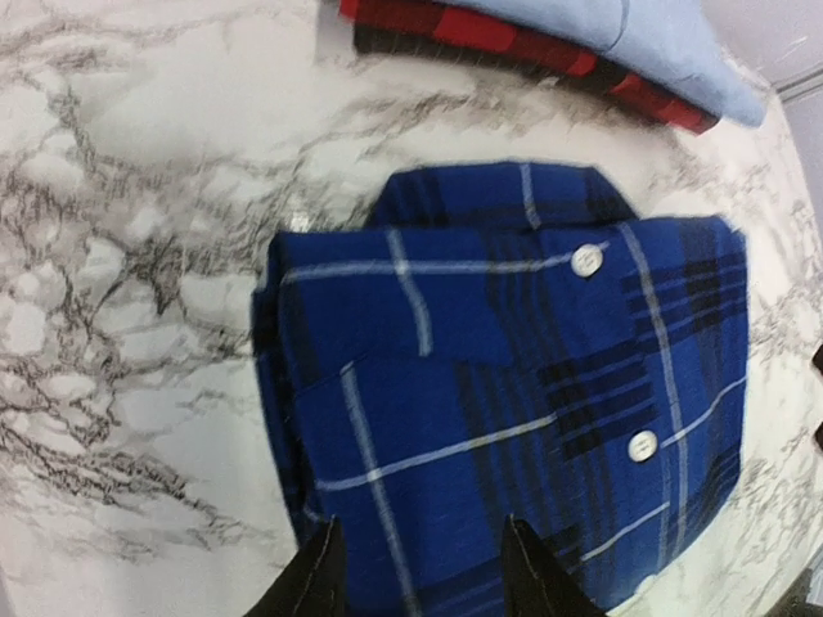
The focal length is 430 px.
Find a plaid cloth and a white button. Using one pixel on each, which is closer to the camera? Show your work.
Plaid cloth: at (455, 384), depth ≈ 14.6 cm
White button: at (587, 260), depth ≈ 18.3 cm
Depths: 14.6 < 18.3
Answer: plaid cloth
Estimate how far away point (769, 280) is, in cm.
33.3
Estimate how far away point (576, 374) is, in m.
0.17
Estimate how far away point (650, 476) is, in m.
0.17
